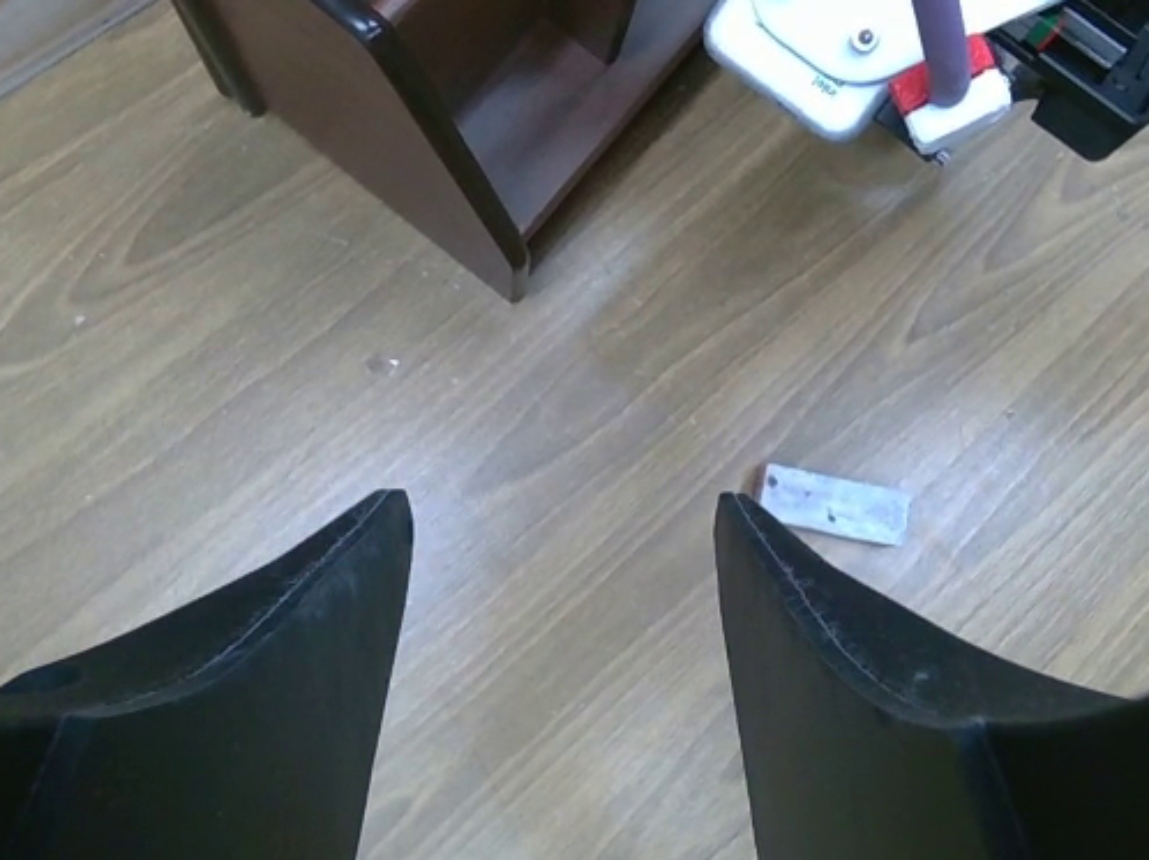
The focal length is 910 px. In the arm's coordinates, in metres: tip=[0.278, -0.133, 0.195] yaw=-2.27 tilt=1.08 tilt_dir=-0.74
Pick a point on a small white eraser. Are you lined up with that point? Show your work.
Small white eraser: at (836, 503)
Spot straight below the gripper: (543, 553)
Error right in the picture ≈ 0.105 m
Error up in the picture ≈ 0.016 m
Picture right, in the arm's axes = (cos(yaw), sin(yaw)) = (cos(-2.27), sin(-2.27)) = (-0.644, -0.765)
Picture up, in the arm's axes = (-sin(yaw), cos(yaw)) = (0.765, -0.644)
Move = error right × picture right + error up × picture up = 0.105 × (-0.644, -0.765) + 0.016 × (0.765, -0.644) = (-0.055, -0.091) m
New position = tip + move = (0.278, -0.133) + (-0.055, -0.091) = (0.223, -0.224) m
Distance to move = √((-0.055)² + (-0.091)²) = 0.106 m
Lined up (within 0.02 m)? 0.106 ≥ 0.02, so no
